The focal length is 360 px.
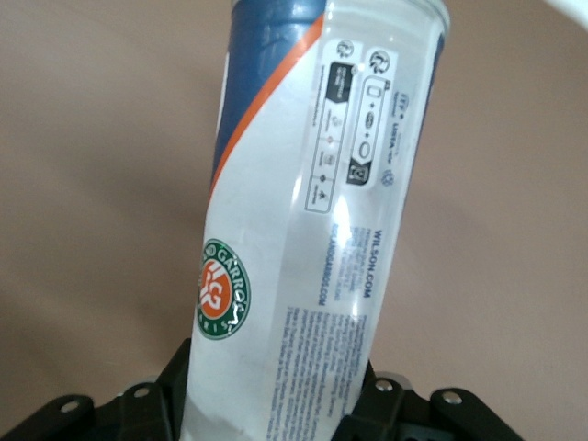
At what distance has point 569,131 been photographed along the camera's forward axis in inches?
10.85

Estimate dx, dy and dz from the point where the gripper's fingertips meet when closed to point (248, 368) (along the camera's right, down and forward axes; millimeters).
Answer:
(-4, -15, -57)

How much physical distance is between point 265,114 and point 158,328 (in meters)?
0.22

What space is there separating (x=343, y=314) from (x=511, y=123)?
0.25 metres

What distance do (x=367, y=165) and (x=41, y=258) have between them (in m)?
0.26

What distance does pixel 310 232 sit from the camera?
10.1 centimetres

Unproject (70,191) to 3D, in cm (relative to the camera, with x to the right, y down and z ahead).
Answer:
(-16.5, -2.2, 25.7)

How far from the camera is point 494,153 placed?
10.76 inches

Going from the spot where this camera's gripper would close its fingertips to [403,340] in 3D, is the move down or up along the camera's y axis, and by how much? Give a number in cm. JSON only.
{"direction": "down", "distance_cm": 3.1}

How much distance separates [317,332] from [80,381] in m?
0.24

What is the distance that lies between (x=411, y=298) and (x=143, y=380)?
0.679 ft

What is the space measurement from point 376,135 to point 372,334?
6.1cm

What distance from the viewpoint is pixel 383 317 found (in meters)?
0.27

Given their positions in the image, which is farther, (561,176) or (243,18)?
(561,176)

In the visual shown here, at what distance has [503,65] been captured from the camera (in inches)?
10.71

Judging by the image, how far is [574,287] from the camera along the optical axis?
278 millimetres

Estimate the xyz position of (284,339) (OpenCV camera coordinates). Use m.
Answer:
(-0.003, 0.035, 0.105)

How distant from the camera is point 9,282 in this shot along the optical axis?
10.10 inches

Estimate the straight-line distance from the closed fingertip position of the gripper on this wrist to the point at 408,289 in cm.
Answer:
14.5

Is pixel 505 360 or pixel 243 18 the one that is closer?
pixel 243 18

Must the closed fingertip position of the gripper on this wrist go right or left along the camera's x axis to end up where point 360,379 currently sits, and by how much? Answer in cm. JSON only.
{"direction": "right", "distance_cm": 3.2}

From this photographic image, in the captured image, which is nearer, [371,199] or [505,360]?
[371,199]

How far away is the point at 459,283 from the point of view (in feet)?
0.90

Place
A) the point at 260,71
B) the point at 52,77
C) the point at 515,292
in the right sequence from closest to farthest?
the point at 260,71 < the point at 52,77 < the point at 515,292

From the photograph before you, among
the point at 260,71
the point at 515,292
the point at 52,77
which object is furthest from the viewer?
the point at 515,292

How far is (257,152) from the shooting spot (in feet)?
0.33

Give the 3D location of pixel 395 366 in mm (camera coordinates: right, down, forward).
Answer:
(76, 111, 272)
